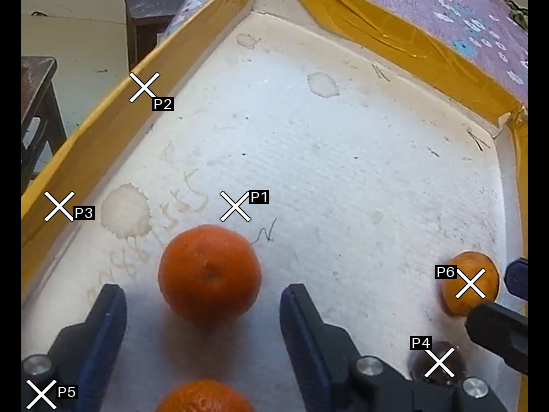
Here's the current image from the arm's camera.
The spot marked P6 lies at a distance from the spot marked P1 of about 115 mm.
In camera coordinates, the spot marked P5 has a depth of 62 mm.
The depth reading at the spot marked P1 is 163 mm.
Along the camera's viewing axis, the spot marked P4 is 136 mm out.
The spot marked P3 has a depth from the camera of 114 mm.
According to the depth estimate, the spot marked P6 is 154 mm from the camera.
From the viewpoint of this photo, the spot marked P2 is 143 mm away.
